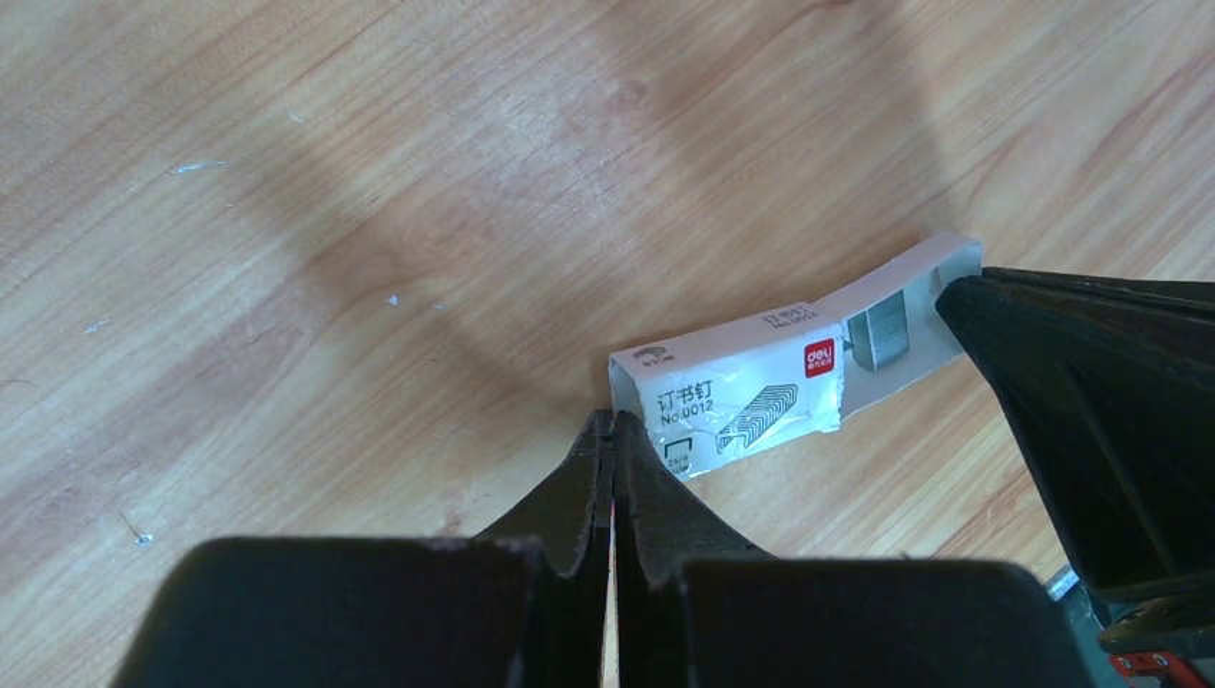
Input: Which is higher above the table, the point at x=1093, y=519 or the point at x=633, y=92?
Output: the point at x=1093, y=519
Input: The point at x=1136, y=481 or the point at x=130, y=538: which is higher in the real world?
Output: the point at x=1136, y=481
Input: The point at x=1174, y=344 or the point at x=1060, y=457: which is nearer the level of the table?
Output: the point at x=1060, y=457
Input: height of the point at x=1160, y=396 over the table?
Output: 6.7 cm
